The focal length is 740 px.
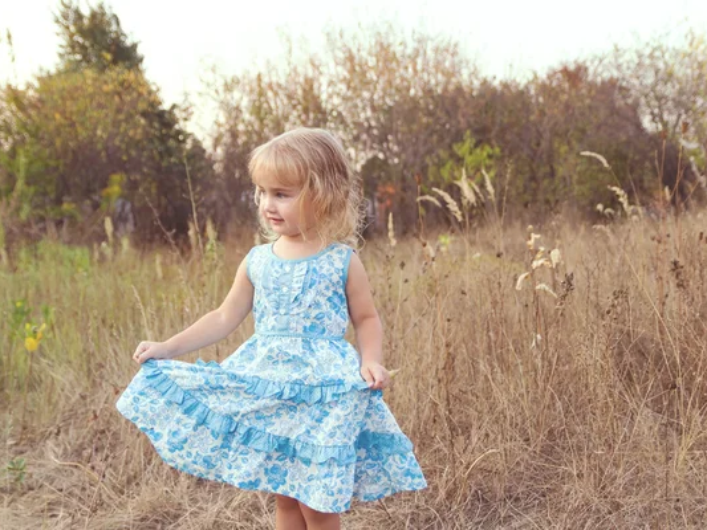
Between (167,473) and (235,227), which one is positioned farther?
(235,227)

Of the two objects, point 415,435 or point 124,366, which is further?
point 124,366

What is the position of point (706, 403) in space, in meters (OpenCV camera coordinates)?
(1.24, 0.49, 2.63)

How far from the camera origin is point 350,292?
6.38 ft

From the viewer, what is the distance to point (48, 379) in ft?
12.7

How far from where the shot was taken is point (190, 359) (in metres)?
3.55

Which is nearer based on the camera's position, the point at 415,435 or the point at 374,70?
the point at 415,435

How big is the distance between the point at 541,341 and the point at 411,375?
1.73 feet

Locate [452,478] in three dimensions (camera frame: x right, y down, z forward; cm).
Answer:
(33, 72, 249)

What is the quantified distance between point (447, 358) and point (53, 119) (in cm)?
867

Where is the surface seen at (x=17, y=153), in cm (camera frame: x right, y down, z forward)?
(-415, -139, 907)

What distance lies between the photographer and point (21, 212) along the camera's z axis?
7.41 meters

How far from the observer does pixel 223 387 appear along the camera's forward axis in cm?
184

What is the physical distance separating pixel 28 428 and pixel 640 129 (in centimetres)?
945

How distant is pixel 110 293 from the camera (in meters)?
4.68

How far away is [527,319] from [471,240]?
3.78 metres

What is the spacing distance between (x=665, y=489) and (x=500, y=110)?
9.16 metres

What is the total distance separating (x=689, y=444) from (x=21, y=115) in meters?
9.09

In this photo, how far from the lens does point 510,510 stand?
248 cm

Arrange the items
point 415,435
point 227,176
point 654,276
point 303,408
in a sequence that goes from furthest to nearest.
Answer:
point 227,176
point 654,276
point 415,435
point 303,408

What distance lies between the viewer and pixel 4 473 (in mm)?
3265

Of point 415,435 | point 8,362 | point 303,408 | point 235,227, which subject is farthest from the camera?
point 235,227

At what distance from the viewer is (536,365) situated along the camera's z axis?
2.77 meters
